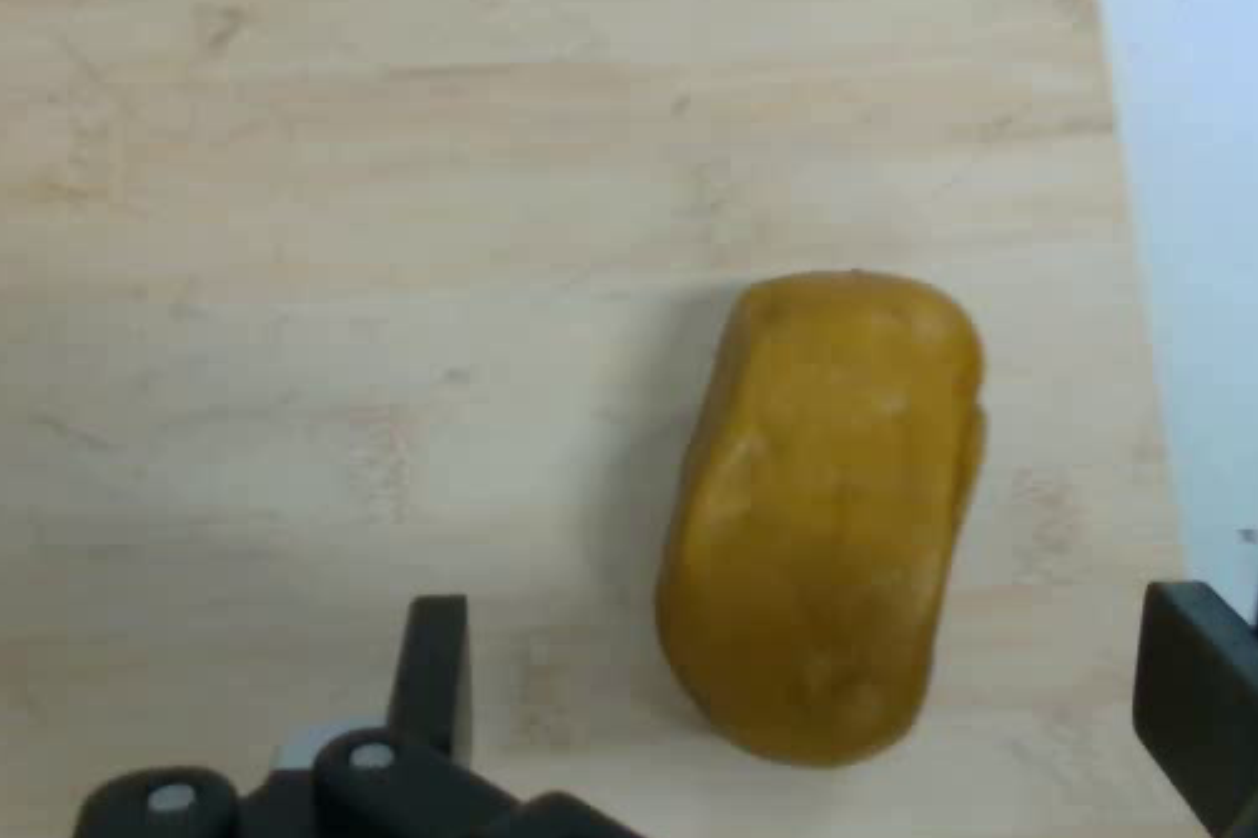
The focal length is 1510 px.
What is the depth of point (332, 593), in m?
0.276
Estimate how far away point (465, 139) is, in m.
0.294
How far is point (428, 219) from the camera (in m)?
0.289
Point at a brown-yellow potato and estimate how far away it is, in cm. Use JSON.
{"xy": [827, 515], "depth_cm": 24.5}
